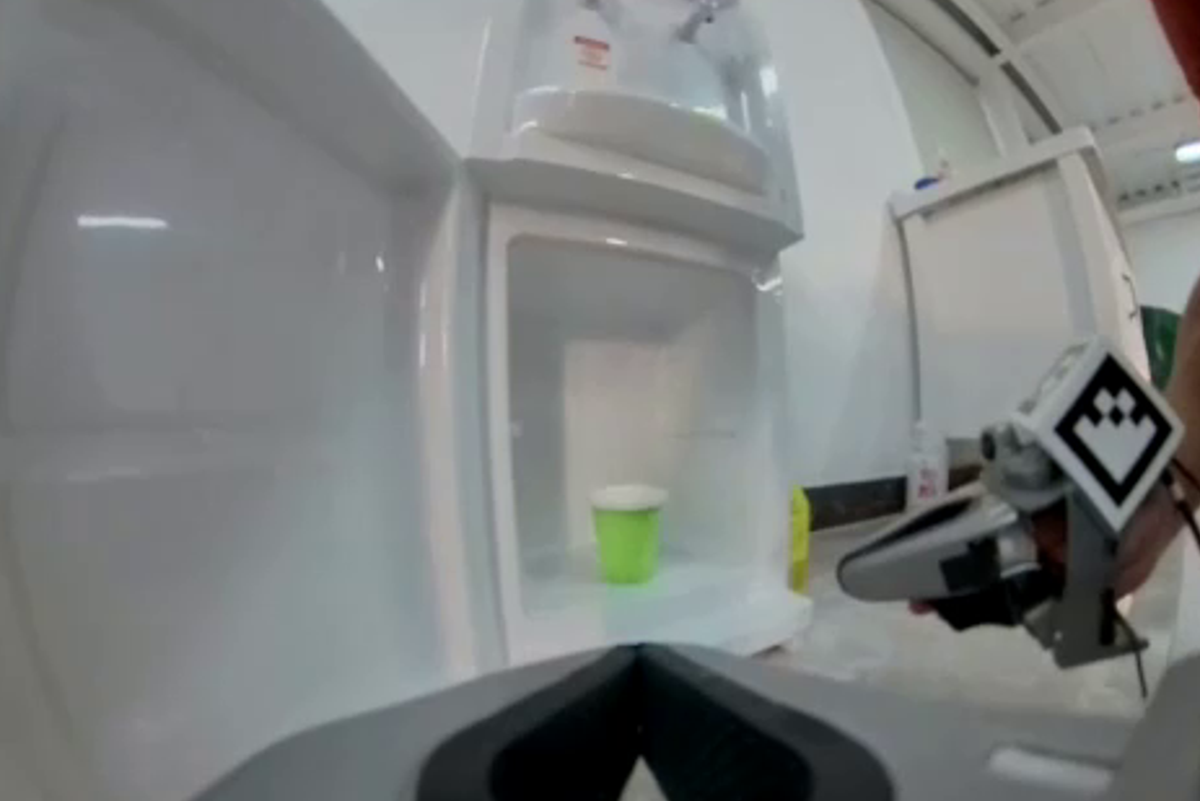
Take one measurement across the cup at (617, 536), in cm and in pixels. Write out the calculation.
Actual size: about 5.6 cm
Opposite edges: (594, 536), (659, 536)
Size in pixels = 659 - 594 = 65 px
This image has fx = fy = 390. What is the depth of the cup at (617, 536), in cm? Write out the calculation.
Depth = focal length * actual size / size in pixels = 390 * 5.6 / 65 = 33.6 cm
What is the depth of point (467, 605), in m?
0.214
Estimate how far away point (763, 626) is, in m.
0.318
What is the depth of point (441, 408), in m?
0.211
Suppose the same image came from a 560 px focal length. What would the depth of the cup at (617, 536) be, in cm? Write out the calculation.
Depth = focal length * actual size / size in pixels = 560 * 5.6 / 65 = 48.2 cm
